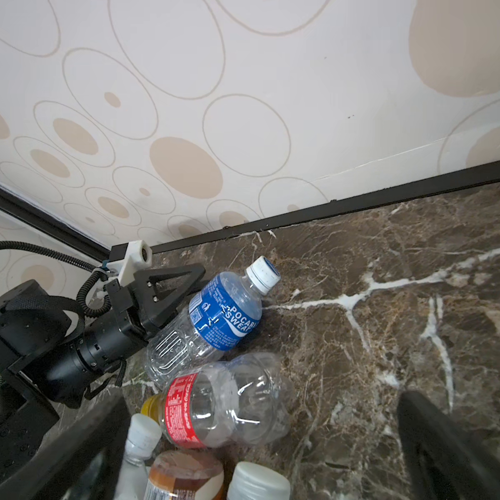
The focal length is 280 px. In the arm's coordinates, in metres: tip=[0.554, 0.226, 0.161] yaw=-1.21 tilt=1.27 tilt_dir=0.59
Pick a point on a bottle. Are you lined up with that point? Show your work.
Bottle: pixel (209, 327)
Where the gripper would land if it went straight down: (391, 454)
Gap right in the picture: about -0.122 m
Gap up in the picture: about 0.097 m
Picture right, in the arm's axes = (cos(yaw), sin(yaw)) = (cos(-1.21), sin(-1.21)) = (0.353, -0.936)
Picture up, in the arm's axes = (-sin(yaw), cos(yaw)) = (0.936, 0.353)
Move = gap right * picture right + gap up * picture up = -0.122 * (0.353, -0.936) + 0.097 * (0.936, 0.353) = (0.048, 0.148) m
New position = tip + move = (0.554, 0.226) + (0.048, 0.148) = (0.602, 0.374) m
Distance to move = sqrt(0.048^2 + 0.148^2) = 0.156 m
Lined up (within 0.02 m)? 0.156 >= 0.02, so no
